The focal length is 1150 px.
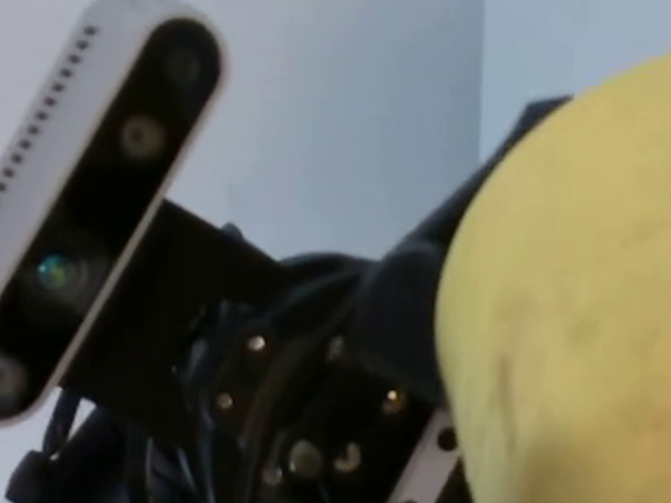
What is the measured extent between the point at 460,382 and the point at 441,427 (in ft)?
0.264

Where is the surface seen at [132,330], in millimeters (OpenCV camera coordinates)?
(-42, 17, 243)

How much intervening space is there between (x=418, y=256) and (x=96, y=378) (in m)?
0.079

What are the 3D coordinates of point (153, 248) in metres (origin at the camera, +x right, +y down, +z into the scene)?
(-0.037, -0.001, 0.239)

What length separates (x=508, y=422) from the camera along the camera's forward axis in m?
0.127

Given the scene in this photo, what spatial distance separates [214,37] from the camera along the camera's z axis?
0.236 metres

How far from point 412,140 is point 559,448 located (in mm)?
1168

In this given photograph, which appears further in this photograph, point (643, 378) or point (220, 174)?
point (220, 174)

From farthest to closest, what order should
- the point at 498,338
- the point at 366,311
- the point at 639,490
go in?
the point at 366,311 > the point at 498,338 > the point at 639,490

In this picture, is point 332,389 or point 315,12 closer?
point 332,389

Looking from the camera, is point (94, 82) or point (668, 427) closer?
point (668, 427)

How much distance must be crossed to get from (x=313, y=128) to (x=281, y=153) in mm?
44

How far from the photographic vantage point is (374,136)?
126.5 centimetres

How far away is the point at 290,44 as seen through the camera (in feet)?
4.063

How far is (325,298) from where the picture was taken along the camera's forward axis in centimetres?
22.7

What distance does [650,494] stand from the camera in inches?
4.02

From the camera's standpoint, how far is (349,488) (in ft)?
0.728

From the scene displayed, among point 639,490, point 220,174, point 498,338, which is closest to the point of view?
point 639,490

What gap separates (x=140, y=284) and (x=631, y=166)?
0.459 ft

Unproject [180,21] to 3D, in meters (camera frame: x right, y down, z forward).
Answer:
(-0.030, -0.045, 0.229)

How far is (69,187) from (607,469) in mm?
144

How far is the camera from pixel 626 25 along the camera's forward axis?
33.48 inches

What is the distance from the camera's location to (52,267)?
0.743 feet
